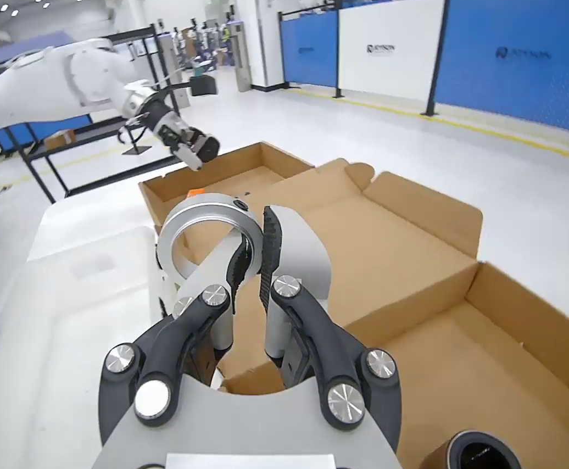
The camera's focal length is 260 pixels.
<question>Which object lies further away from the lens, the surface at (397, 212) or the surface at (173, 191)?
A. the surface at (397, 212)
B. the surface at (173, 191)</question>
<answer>B</answer>
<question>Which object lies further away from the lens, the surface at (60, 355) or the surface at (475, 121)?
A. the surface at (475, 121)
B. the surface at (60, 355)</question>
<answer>A</answer>
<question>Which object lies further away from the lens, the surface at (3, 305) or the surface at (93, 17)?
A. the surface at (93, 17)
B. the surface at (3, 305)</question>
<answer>A</answer>
